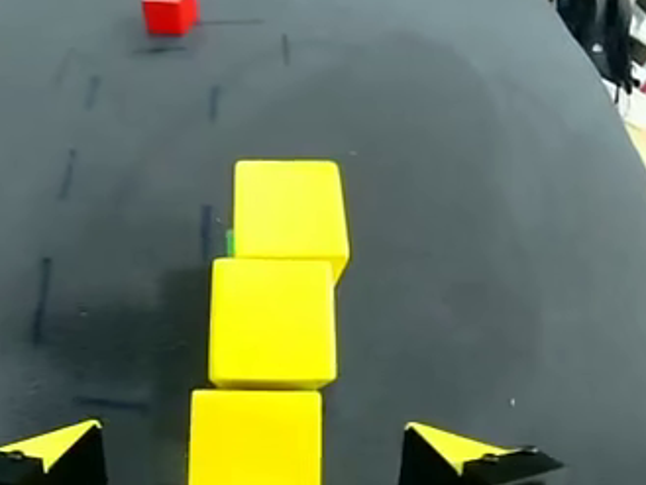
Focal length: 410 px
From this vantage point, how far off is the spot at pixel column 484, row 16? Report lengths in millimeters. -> roughly 349 mm
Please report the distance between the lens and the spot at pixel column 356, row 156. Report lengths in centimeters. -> roughly 23.6 cm
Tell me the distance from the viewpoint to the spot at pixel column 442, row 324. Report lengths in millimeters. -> roughly 200 mm
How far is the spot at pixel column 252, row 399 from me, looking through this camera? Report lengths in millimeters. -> roughly 97 mm
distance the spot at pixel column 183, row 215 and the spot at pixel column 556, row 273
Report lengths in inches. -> roughly 8.7 in
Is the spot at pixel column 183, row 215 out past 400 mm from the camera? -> no
